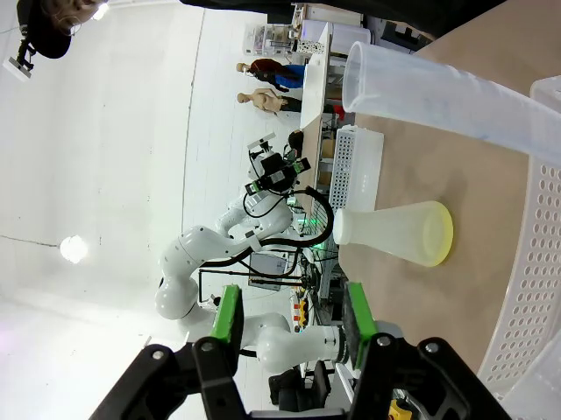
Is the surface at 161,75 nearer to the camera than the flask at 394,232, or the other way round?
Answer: flask at 394,232
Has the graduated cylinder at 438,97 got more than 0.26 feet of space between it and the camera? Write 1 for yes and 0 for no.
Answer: 1
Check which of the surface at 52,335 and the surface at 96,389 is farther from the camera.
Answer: surface at 52,335
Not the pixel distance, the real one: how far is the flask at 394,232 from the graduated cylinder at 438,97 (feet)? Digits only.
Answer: 0.8
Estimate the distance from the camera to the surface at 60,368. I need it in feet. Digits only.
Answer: 8.6
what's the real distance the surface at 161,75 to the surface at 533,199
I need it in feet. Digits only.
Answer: 15.3
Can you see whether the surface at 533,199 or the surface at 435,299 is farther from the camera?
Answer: surface at 435,299
